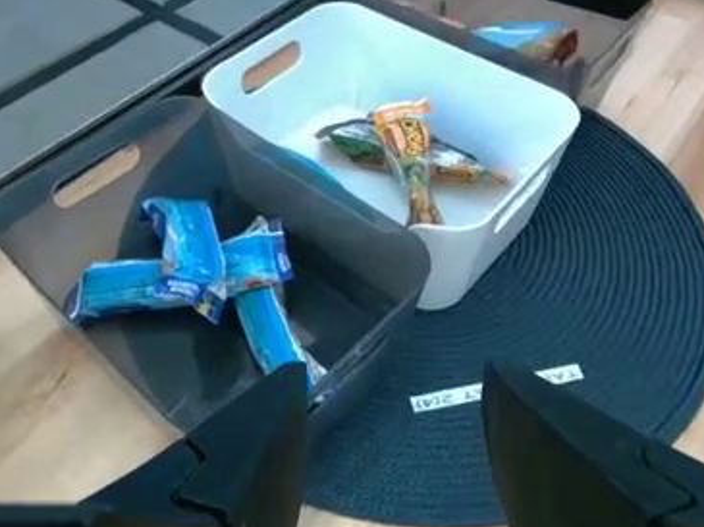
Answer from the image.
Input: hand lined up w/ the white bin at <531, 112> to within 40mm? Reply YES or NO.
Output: NO
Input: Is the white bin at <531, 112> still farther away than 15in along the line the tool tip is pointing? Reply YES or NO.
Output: NO
